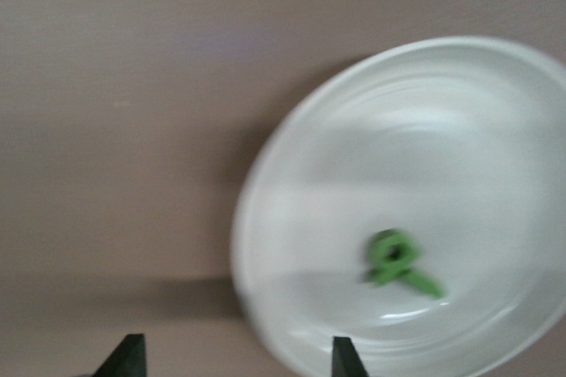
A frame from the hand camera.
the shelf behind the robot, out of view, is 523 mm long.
what's the side-to-side gap from the fingers to the beige plate at <415, 156>
(in metres) Positive means left.
-0.091

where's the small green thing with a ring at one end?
it's sitting on the white plate.

How far does the hand need to go straight ahead to be even with the beige plate at <415, 156>? (in metres)
0.041

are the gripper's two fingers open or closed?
they're open, with a gap between them.

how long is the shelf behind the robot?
it's 523 mm long.

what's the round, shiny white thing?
a plate or shallow dish

